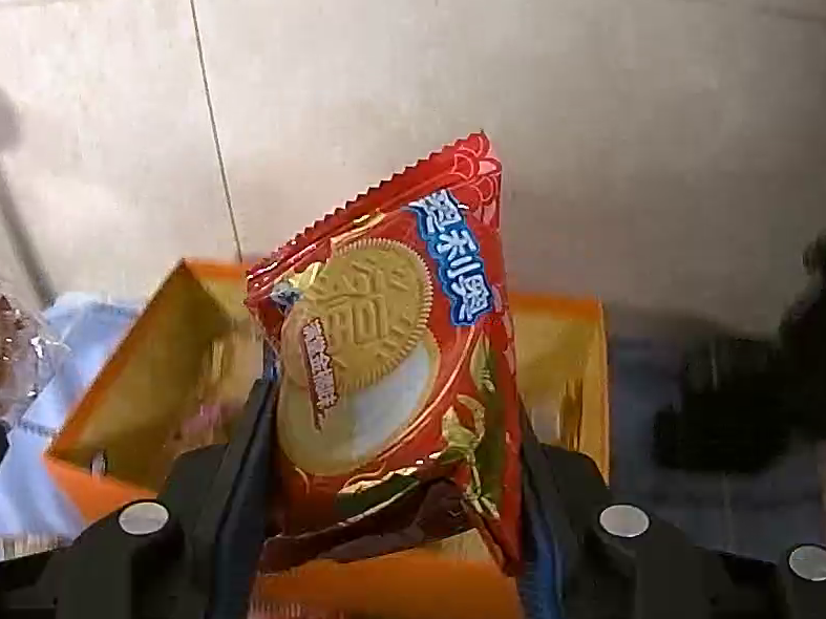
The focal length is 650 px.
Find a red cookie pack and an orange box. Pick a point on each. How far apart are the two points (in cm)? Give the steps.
Red cookie pack: at (385, 317), depth ≈ 10.8 cm
Orange box: at (449, 582), depth ≈ 30.4 cm
Offset across the image ≈ 17.2 cm
Depth offset = 30.4 - 10.8 = 19.6 cm
Straight-line distance = sqrt(offset across the image^2 + depth offset^2) = sqrt(17.2^2 + 19.6^2) = 26.1 cm
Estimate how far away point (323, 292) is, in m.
0.114
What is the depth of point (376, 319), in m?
0.108
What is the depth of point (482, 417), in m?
0.098
